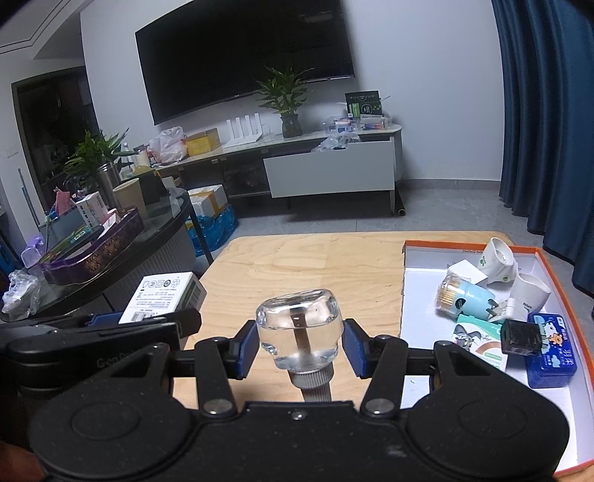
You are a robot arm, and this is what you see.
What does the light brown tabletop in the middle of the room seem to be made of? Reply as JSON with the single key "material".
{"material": "wood"}
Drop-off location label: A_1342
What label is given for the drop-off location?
The drop-off location is labelled A_1342.
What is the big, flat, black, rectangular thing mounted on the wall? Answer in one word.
television
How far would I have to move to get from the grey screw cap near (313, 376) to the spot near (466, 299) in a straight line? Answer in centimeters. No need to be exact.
25 centimetres
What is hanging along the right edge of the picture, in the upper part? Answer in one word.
curtain
